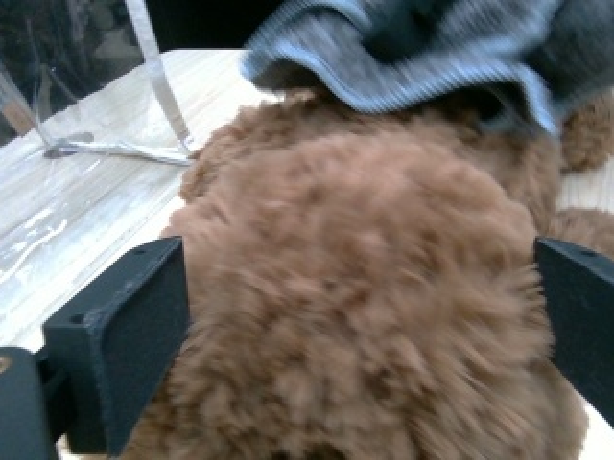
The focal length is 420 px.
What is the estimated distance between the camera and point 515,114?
144 millimetres

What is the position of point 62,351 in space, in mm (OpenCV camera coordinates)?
(-36, 18, 62)

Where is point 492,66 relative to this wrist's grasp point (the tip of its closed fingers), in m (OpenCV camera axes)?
(0.046, -0.060, 0.018)

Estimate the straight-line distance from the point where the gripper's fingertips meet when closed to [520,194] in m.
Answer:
0.07

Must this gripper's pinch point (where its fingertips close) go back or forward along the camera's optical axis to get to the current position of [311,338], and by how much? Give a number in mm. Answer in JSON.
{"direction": "back", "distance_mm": 29}

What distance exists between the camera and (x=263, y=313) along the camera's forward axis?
89mm

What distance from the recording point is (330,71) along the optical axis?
0.464 feet

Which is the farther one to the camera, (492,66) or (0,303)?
(0,303)

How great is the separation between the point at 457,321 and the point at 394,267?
0.053 ft

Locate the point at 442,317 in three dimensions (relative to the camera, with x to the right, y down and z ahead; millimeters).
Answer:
(27, 17, 82)

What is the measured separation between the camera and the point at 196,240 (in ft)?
0.36

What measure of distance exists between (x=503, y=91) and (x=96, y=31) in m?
0.26

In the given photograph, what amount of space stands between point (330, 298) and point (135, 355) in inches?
1.48

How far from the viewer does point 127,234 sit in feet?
0.97

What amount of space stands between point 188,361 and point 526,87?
12.8 centimetres

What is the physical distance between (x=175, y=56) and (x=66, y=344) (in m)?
0.57

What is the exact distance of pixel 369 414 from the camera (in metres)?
0.08

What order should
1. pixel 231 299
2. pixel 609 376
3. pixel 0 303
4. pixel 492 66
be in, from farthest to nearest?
1. pixel 0 303
2. pixel 492 66
3. pixel 231 299
4. pixel 609 376

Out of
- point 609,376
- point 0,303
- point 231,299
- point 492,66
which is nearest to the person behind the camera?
point 609,376

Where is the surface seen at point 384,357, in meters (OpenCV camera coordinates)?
(0.015, 0.024, 0.079)

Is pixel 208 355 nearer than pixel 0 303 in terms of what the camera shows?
Yes

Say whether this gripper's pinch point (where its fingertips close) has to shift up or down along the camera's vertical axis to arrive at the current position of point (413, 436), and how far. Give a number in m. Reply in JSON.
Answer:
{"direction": "down", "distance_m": 0.031}

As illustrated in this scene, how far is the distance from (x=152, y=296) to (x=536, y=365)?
0.08m

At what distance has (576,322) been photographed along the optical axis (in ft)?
0.26

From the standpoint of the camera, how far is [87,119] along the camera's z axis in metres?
0.35

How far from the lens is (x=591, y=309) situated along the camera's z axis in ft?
0.24

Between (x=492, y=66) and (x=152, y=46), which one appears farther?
(x=152, y=46)
